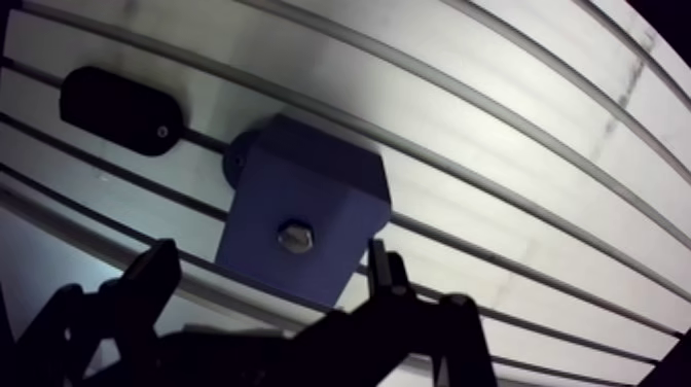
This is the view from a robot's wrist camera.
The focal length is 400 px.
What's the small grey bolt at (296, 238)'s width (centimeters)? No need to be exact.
2
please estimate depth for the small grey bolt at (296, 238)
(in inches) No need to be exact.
8
